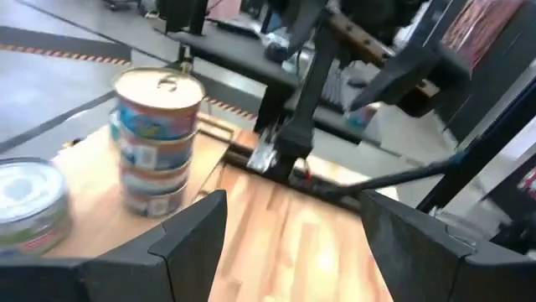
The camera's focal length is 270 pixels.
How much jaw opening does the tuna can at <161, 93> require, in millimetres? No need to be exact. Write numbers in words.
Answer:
seventy-three millimetres
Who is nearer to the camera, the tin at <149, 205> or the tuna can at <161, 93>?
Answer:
the tuna can
